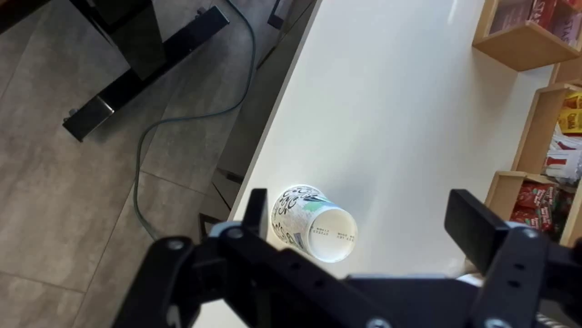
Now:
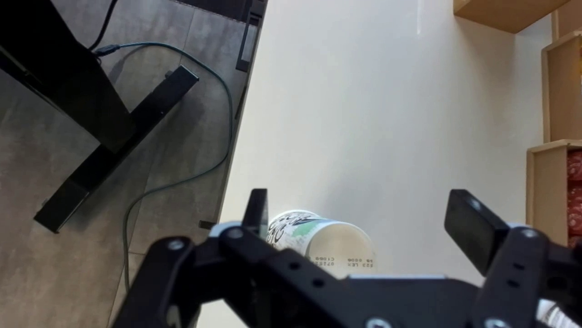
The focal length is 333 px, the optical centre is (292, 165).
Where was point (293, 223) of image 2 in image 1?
[304, 198]
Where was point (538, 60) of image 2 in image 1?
[530, 98]
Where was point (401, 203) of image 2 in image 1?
[385, 194]
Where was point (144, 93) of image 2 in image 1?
[174, 24]
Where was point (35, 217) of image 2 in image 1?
[63, 124]
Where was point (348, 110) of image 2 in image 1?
[363, 113]
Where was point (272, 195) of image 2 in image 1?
[290, 170]
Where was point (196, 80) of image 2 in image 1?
[227, 23]
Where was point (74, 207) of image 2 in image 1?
[99, 122]
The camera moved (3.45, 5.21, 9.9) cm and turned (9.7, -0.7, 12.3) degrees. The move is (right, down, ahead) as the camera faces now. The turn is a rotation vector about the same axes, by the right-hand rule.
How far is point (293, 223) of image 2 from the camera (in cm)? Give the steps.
In image 1: (304, 198)
Lens distortion: small
Without the rotation = (304, 198) rotated by (-9.7, 0.7, -12.3) degrees = (322, 252)
Shift in x = 322 - 293 = 29 px
Pixels from centre = 322 - 292 = 30 px
Depth = (focal length · move right - pixels from centre · move ahead) / shift = (333 · 3.45 - 30 · 9.9) / 29 = (1148.85 - 297) / 29 = 851.85 / 29 = 29.4 cm
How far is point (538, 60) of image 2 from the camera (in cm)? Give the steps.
In image 1: (530, 98)
Lens distortion: small
Without the rotation = (530, 98) rotated by (-9.7, 0.7, -12.3) degrees = (515, 106)
Shift in y = 106 - 60 = 46 px
Pixels from centre = 106 - 165 = -59 px
Depth = (focal length · move down - pixels from centre · move ahead) / shift = (333 · 5.21 - (-59) · 9.9) / 46 = (1734.93 - (-584.1)) / 46 = 2319.03 / 46 = 50.4 cm
